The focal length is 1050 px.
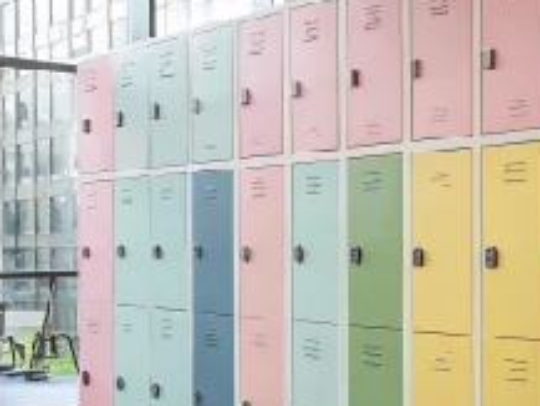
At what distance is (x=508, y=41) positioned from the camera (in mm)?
3915

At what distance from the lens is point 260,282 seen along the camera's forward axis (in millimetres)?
5151

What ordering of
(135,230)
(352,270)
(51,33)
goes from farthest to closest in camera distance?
(51,33)
(135,230)
(352,270)

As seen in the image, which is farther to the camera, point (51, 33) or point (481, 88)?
point (51, 33)

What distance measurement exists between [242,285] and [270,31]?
4.09ft

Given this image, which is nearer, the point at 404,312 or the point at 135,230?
the point at 404,312

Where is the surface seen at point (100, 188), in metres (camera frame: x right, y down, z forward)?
(-0.97, -0.08, 6.42)

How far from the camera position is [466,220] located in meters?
4.08

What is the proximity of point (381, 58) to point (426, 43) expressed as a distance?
273 millimetres

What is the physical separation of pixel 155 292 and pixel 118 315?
41cm

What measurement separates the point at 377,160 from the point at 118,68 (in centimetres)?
230

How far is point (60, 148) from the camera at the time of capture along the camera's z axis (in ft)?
27.2

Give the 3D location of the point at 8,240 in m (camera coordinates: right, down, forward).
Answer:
(-1.83, 0.27, 7.90)

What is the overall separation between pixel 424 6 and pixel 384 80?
373mm

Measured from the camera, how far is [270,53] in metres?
5.15

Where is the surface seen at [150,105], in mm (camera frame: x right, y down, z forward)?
(-640, -532, 6013)

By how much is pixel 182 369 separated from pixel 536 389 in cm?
238

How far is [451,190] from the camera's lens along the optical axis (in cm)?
415

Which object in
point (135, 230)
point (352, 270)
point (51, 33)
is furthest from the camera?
point (51, 33)

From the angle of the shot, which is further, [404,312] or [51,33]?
[51,33]

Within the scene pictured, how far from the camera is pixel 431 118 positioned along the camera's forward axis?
4.25 m

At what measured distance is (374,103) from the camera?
4531 mm

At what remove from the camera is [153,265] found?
595 cm
